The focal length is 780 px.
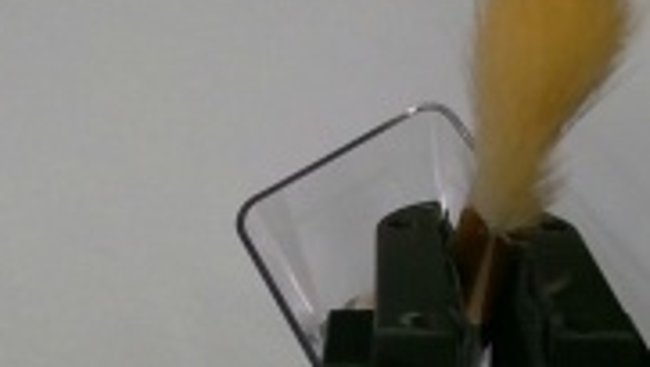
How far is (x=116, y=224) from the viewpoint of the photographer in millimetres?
320

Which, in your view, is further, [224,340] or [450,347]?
[224,340]

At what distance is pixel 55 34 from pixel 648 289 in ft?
0.921

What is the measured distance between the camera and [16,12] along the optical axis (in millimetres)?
383

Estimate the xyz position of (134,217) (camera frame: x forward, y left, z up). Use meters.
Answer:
(0.321, 0.075, -0.014)

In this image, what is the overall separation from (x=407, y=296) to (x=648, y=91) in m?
0.258

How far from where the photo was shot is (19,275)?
0.319m

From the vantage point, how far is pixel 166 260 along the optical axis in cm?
30.9

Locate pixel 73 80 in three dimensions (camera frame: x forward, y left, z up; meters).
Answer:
(0.358, 0.110, 0.045)

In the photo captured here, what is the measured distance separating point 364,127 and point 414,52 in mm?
41

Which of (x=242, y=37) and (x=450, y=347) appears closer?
(x=450, y=347)

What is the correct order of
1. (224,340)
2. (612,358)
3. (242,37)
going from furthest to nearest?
(242,37) → (224,340) → (612,358)

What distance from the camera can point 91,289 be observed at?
1.017ft

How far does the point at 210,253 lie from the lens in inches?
12.09

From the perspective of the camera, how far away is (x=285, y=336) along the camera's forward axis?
0.287 m

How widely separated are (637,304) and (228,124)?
0.583ft

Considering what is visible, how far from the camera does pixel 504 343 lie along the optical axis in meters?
0.092

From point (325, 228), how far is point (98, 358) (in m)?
0.137

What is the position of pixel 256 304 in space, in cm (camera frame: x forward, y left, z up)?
(29.4, 2.5, -4.5)

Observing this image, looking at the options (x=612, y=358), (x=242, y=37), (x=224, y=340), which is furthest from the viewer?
(x=242, y=37)

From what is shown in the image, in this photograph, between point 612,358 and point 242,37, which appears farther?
point 242,37

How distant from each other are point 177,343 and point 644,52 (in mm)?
220

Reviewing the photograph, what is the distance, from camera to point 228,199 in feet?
1.039
